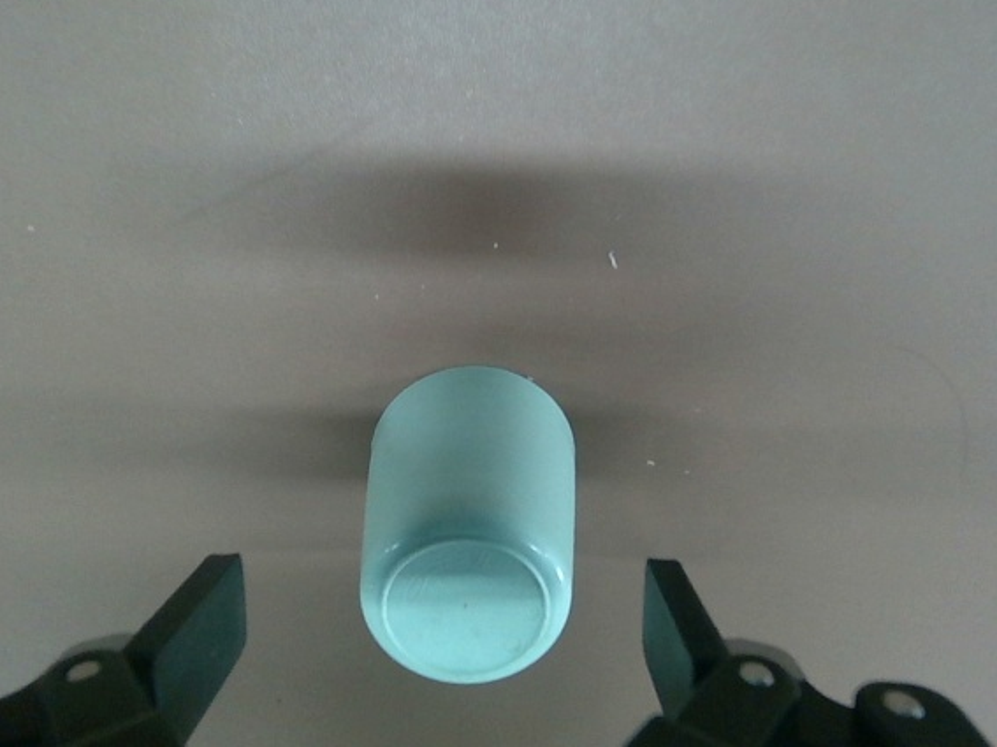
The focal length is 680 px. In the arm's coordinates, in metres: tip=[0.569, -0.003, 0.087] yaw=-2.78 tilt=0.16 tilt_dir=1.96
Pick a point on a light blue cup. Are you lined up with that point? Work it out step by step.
Light blue cup: pixel (470, 482)
Going straight down, the gripper lands at: (452, 573)
Error right in the image ≈ 0.004 m
Error up in the image ≈ 0.013 m
Image right, in the arm's axes = (cos(yaw), sin(yaw)) = (cos(-2.78), sin(-2.78)) = (-0.935, -0.354)
Image up, in the arm's axes = (-sin(yaw), cos(yaw)) = (0.354, -0.935)
Move = error right * image right + error up * image up = 0.004 * (-0.935, -0.354) + 0.013 * (0.354, -0.935) = (0.001, -0.014) m
New position = tip + move = (0.569, -0.003) + (0.001, -0.014) = (0.570, -0.017) m
Distance to move = sqrt(0.001^2 + (-0.014)^2) = 0.014 m
Lined up (within 0.02 m)? 0.014 < 0.02, so yes
